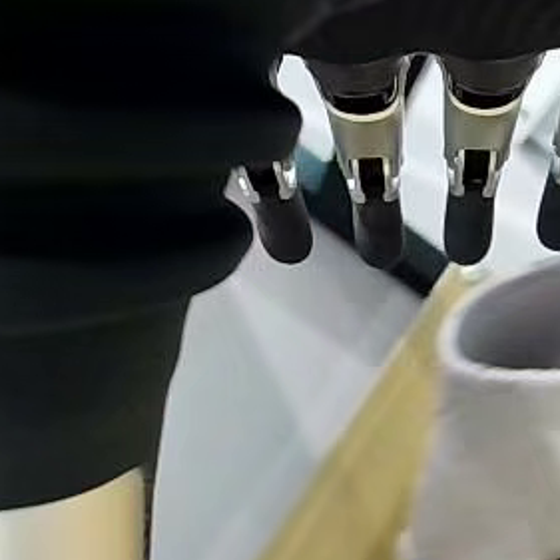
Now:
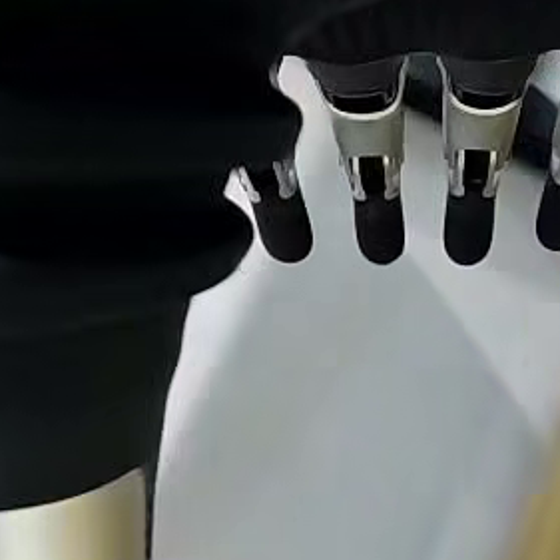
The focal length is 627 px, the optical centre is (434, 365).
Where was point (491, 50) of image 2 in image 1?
on the gripper
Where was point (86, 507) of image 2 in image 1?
on the gripper
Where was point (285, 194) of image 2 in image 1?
on the gripper
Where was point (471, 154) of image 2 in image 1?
on the gripper
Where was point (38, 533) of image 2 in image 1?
on the gripper
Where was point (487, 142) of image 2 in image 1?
on the gripper
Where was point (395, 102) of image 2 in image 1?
on the gripper
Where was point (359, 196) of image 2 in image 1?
on the gripper
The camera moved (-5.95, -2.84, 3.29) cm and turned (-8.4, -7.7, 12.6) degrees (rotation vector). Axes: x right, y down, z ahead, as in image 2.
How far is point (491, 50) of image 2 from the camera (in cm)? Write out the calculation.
Same point in image 1: it moves with the camera, so can't triangulate
Depth by eye ≈ 8.4 cm
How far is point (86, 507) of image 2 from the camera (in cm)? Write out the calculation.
Same point in image 1: it moves with the camera, so can't triangulate
Depth by eye ≈ 6.5 cm
